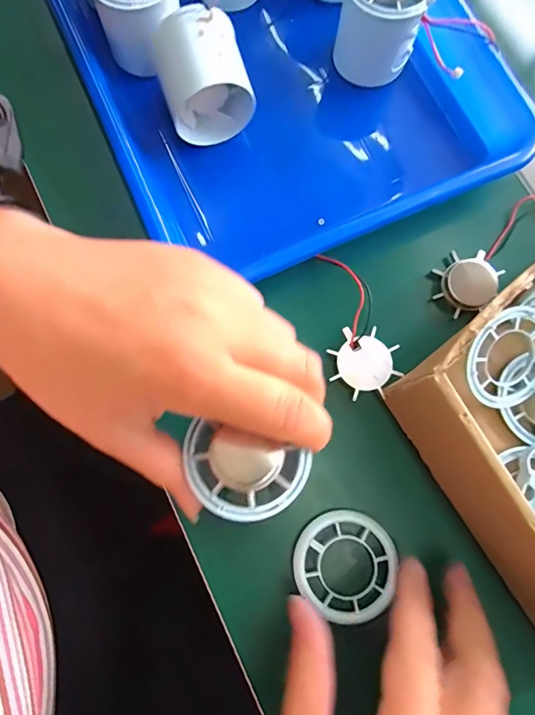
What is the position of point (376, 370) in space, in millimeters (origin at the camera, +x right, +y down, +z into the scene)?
(64, 8, 257)

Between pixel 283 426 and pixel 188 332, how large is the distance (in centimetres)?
4.8

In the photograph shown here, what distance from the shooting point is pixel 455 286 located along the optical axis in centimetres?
27.1

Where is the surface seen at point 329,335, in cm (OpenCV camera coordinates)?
(3.6, -1.3, 25.8)

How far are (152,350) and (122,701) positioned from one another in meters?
0.36

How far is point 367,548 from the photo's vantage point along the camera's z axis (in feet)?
0.80

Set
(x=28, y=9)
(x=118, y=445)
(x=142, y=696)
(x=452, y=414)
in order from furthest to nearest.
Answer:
(x=28, y=9) → (x=142, y=696) → (x=452, y=414) → (x=118, y=445)

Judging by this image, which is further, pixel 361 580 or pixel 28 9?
pixel 28 9

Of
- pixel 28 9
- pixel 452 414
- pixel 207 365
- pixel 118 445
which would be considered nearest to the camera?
pixel 207 365

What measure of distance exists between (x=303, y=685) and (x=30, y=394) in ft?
0.57

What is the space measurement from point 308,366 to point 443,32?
24.6 cm

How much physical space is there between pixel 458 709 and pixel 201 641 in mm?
264

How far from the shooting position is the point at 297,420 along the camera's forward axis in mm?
157

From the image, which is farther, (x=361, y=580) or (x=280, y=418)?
(x=361, y=580)

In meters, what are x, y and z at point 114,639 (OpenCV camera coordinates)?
(-0.137, 0.250, 0.369)

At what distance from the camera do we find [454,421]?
193 mm

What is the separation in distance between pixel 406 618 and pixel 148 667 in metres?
0.28

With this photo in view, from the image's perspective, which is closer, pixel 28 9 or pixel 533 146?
pixel 533 146

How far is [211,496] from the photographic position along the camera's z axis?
0.588 feet

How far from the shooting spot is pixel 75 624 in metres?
0.37

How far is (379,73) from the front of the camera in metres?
0.29

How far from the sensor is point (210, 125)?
0.27 meters

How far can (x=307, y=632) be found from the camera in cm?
20.8
